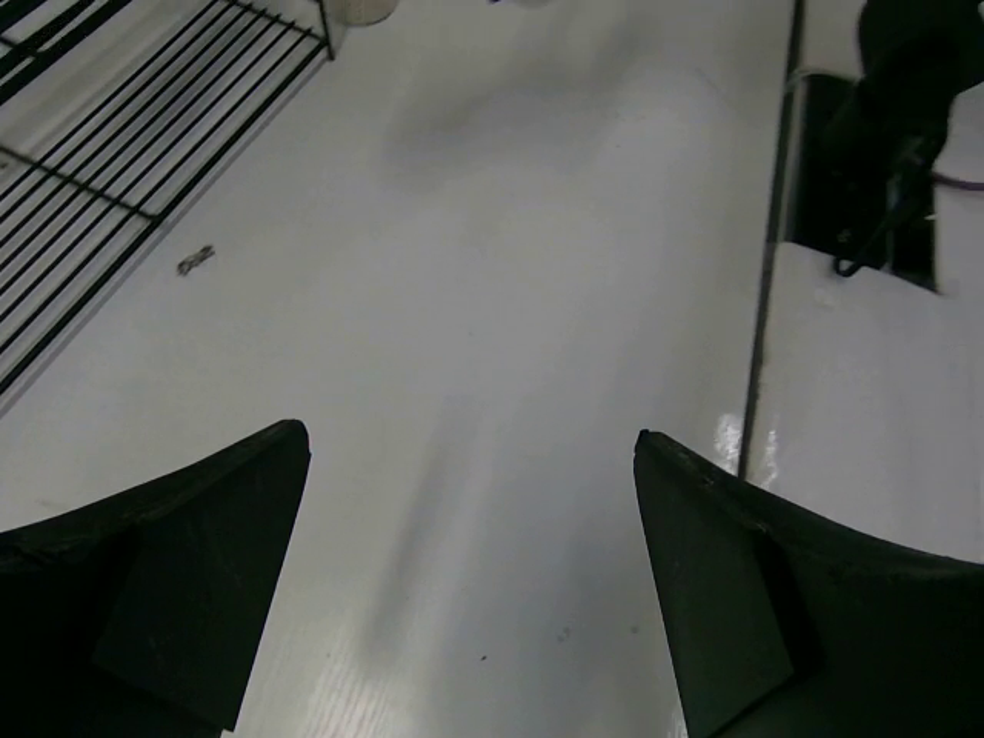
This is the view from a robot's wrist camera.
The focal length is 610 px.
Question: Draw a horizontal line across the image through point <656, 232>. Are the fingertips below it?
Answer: Yes

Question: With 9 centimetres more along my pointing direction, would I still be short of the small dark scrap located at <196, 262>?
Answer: Yes

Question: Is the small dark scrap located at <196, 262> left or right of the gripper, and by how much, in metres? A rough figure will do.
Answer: 0.20 metres to the left

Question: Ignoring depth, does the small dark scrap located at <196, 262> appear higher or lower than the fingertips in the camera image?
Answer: Higher

